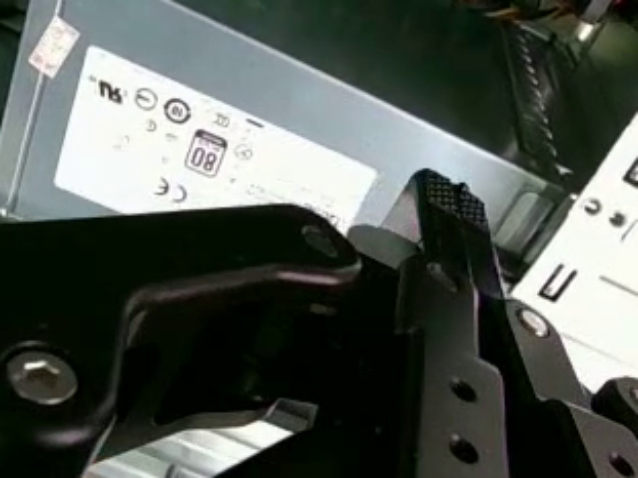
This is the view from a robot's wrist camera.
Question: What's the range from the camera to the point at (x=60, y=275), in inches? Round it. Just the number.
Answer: 3

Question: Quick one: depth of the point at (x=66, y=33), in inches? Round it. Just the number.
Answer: 8

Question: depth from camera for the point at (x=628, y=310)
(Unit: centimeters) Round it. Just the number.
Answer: 41

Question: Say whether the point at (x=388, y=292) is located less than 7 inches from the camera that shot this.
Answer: Yes.

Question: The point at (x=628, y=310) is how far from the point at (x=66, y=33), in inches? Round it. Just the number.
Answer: 12

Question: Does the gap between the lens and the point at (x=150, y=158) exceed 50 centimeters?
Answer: No.

